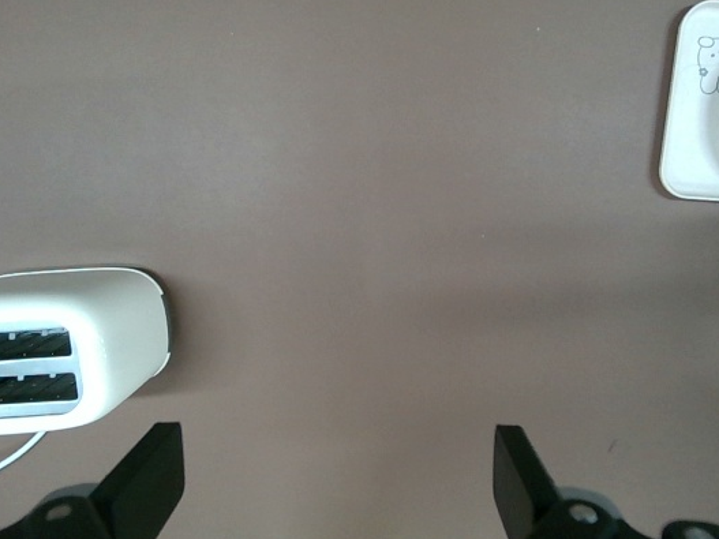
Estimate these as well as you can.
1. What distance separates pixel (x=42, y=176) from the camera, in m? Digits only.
0.611
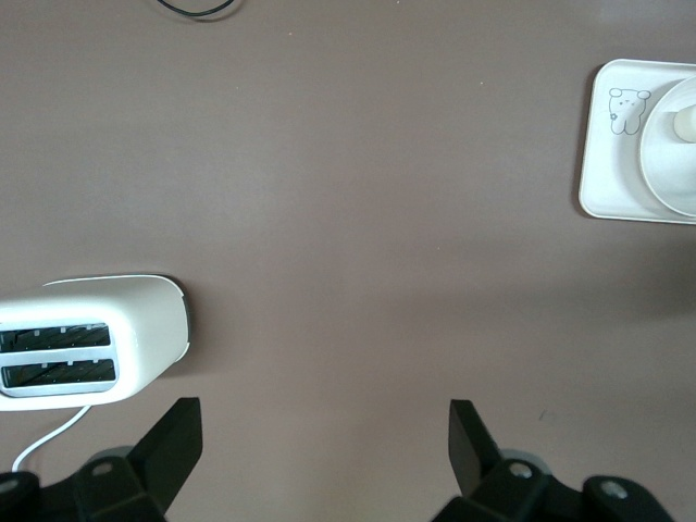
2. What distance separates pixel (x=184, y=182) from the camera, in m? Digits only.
0.604
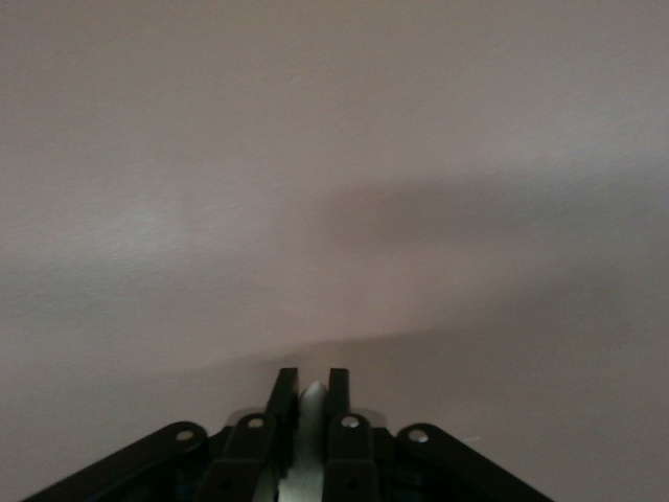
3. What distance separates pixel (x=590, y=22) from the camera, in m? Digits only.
0.181
